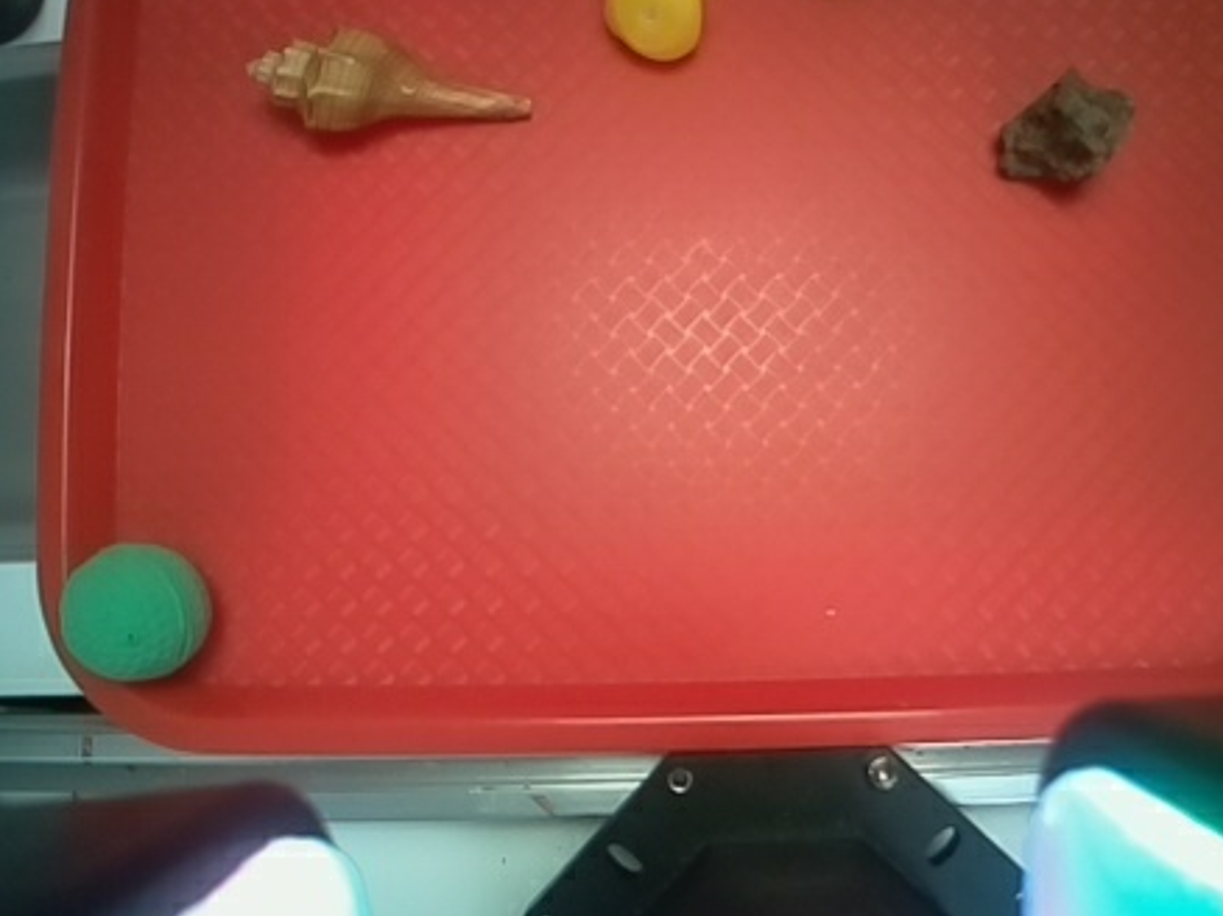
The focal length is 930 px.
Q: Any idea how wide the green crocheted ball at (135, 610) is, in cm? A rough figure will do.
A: roughly 4 cm
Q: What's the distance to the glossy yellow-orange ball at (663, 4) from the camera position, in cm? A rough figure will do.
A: roughly 28 cm
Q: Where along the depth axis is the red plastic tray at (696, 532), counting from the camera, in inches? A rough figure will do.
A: roughly 11 in
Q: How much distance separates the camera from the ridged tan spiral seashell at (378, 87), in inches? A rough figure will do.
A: roughly 11 in
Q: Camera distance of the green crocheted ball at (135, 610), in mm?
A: roughly 265 mm
